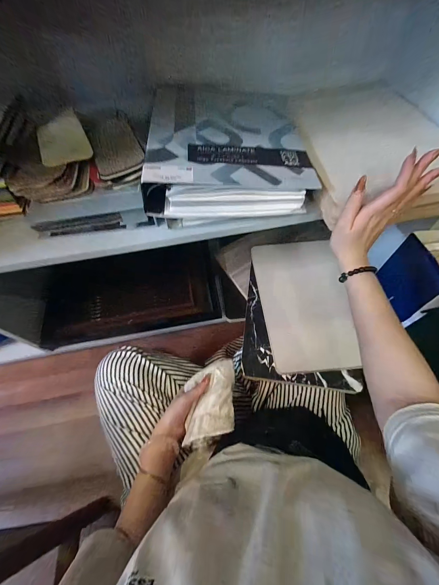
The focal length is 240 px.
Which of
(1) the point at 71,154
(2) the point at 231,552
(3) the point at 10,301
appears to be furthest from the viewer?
(3) the point at 10,301

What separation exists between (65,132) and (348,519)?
2.129 ft

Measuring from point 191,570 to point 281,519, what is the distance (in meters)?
0.08

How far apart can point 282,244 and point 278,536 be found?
1.941 ft

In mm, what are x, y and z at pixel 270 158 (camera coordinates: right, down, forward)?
(81, -211, 373)

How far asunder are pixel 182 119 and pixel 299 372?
536 mm

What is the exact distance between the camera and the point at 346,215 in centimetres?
34.0

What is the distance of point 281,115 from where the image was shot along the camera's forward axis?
444 millimetres

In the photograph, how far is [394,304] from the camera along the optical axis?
56.4 cm

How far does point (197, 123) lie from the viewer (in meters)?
0.41

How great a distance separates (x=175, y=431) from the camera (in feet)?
1.39

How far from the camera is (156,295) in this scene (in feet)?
2.06

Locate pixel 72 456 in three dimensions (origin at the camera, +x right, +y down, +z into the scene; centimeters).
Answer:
(-43.1, 48.2, 69.4)

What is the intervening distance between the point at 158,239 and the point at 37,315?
41.5 cm

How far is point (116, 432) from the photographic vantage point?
17.37 inches

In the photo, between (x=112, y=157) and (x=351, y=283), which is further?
(x=112, y=157)

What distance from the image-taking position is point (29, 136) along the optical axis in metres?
0.46

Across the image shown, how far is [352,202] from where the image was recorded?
0.33 m

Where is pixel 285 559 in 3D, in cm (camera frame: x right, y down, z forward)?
(4.9, 19.7, 17.4)

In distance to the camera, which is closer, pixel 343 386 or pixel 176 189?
pixel 176 189

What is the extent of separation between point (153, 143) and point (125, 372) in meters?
0.42

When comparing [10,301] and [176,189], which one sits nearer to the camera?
[176,189]

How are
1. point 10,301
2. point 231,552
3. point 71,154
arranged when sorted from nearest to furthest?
point 231,552
point 71,154
point 10,301
